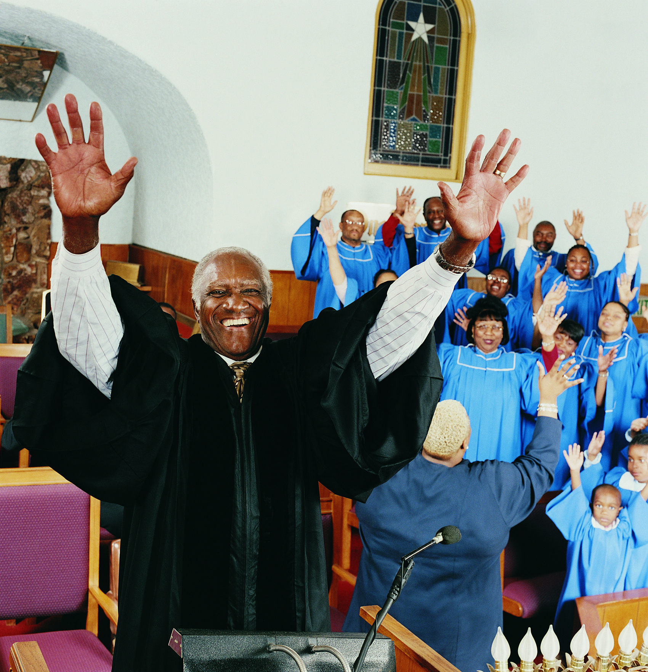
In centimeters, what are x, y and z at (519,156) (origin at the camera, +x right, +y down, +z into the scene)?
(191, -175, 699)

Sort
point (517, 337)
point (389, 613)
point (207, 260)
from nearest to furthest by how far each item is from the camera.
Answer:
1. point (207, 260)
2. point (389, 613)
3. point (517, 337)

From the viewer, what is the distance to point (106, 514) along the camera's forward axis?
3135 mm

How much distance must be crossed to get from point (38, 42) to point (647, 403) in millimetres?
5686

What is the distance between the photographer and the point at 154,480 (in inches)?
53.4

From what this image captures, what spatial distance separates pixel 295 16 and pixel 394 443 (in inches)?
218

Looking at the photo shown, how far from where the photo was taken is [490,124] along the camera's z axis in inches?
273

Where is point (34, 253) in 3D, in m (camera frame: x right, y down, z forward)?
(-3.24, -0.93, 8.03)

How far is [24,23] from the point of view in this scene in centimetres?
569

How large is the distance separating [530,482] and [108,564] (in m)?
1.64

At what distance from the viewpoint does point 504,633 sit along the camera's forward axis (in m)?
3.36

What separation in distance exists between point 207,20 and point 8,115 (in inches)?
119

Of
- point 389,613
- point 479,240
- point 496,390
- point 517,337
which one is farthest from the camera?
point 517,337

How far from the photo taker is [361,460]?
132 centimetres

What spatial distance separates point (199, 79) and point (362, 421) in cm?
511

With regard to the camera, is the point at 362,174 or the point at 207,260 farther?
the point at 362,174

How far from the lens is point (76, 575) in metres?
2.53

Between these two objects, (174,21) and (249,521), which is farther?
(174,21)

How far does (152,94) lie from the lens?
20.6 feet

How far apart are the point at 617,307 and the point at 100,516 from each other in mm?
3601

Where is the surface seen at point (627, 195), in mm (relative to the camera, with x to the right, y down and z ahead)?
(3122, -1444, 7391)

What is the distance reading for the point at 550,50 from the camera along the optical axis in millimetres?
7047

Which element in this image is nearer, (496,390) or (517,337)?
(496,390)
